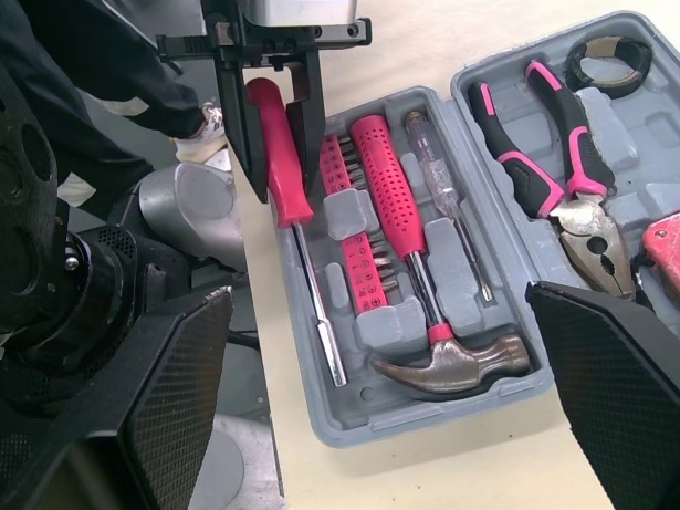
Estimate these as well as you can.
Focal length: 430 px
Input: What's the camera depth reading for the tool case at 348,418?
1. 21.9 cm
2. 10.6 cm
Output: 1
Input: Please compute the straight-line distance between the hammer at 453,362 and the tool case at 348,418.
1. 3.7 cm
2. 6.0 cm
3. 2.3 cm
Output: 2
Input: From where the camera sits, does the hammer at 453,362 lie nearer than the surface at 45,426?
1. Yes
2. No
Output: 1
